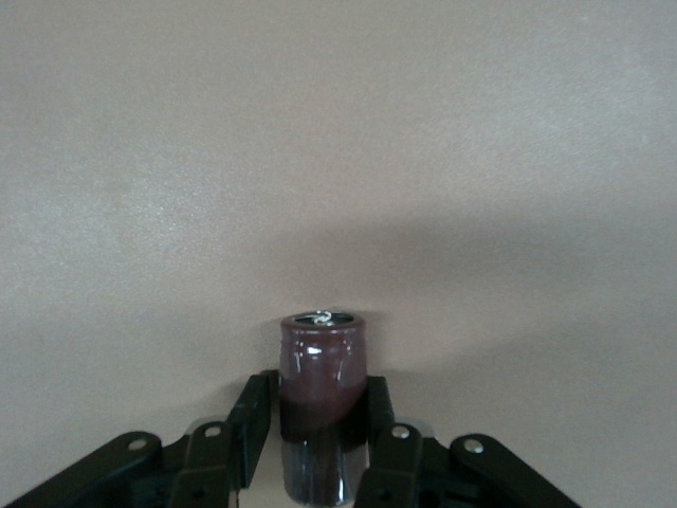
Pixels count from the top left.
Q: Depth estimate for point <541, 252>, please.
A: 6 in
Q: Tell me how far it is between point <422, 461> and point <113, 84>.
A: 7 in
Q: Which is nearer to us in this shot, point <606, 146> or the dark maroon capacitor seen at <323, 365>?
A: The dark maroon capacitor seen at <323, 365>
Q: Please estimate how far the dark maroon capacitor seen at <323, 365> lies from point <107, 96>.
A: 5 in
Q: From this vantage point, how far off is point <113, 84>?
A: 6 in
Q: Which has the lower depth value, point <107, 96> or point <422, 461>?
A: Point <422, 461>
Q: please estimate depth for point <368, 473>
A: 4 in
